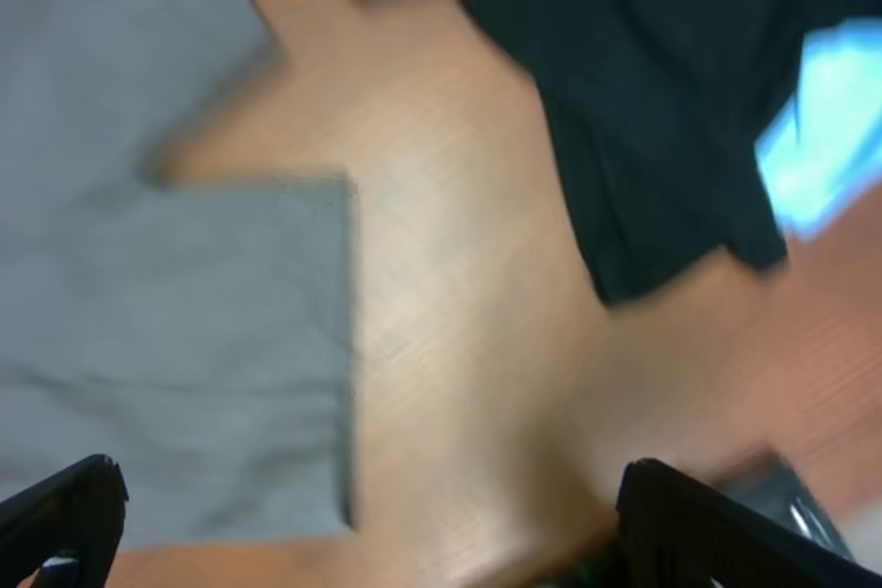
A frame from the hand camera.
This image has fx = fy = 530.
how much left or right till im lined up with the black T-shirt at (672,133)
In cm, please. 19.9 centimetres right
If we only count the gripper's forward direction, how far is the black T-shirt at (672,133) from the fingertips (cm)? 29.3 centimetres
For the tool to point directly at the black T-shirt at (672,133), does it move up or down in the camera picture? up
